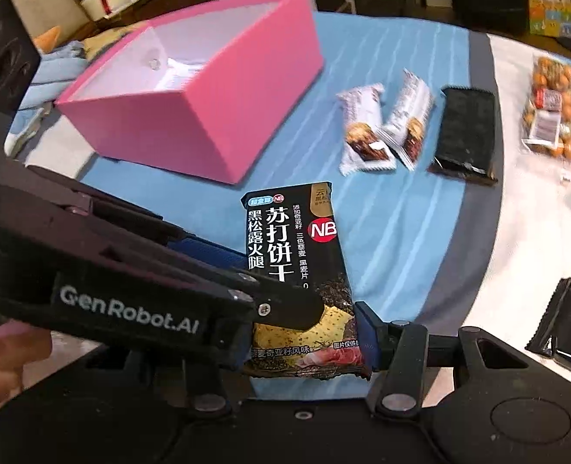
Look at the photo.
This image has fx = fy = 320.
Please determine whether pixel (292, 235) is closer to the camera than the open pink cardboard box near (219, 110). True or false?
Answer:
True
